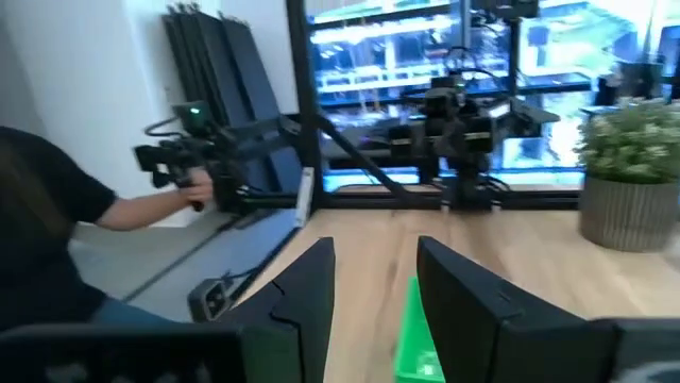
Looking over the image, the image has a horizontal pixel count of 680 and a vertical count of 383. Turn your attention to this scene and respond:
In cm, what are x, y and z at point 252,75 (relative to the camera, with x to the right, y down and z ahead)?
(-81.8, -103.8, 303.6)

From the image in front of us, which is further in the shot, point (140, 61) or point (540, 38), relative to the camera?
point (540, 38)

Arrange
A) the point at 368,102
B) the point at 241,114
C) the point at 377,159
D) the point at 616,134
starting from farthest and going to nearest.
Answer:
the point at 368,102, the point at 241,114, the point at 377,159, the point at 616,134

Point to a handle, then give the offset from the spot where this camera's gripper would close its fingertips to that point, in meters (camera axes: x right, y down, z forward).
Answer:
(187,182), offset (-0.358, -0.041, 0.649)

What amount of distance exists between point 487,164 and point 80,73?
3.006 meters

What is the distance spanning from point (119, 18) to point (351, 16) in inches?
72.08

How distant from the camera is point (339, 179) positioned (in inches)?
39.63

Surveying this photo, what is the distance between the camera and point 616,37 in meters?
2.818

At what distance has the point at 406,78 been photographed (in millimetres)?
3231

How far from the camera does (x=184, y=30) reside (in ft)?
8.358

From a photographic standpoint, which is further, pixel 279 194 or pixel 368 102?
pixel 368 102

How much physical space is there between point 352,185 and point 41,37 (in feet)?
9.565

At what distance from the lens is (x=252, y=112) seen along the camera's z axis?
9.849 ft

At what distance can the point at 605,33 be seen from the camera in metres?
2.823

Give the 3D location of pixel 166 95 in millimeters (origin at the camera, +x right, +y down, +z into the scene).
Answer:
(-1373, -748, 2631)

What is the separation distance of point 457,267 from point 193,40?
2.963 meters

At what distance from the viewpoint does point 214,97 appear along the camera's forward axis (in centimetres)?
267.7

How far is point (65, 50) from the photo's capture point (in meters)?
2.486
